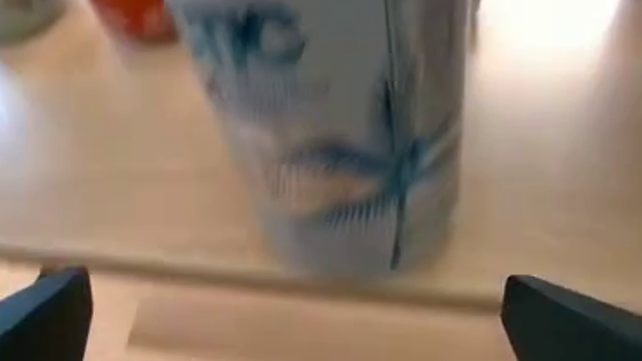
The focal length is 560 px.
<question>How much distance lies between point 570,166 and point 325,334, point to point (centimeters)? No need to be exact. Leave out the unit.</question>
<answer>17</answer>
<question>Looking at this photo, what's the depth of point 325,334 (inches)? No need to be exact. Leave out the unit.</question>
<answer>12</answer>
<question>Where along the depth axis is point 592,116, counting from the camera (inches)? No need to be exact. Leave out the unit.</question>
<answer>7</answer>
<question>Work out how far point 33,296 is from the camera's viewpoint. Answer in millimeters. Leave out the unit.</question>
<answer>83</answer>
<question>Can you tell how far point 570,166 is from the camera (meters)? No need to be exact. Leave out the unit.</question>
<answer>0.17</answer>
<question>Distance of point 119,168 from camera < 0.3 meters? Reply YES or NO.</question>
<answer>YES.</answer>
